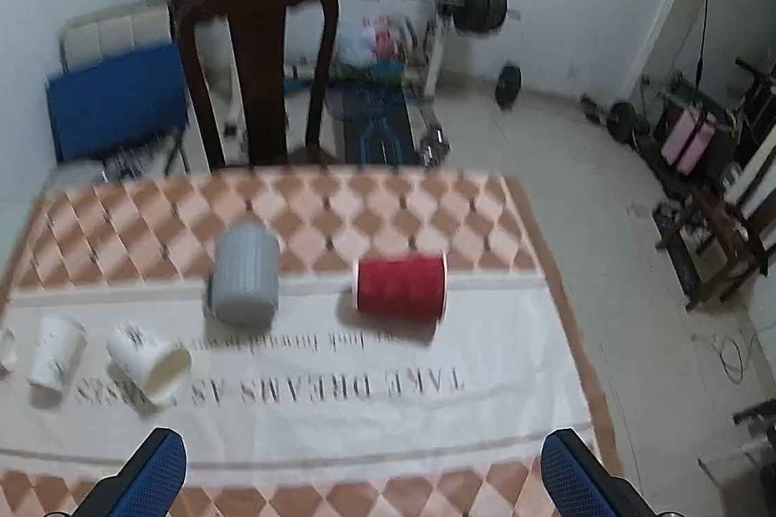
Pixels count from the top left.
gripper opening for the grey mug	7.8 centimetres
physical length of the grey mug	12.9 centimetres
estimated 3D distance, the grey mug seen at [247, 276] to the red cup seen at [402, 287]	17.3 centimetres
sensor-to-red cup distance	47.8 centimetres
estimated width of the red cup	10.5 centimetres
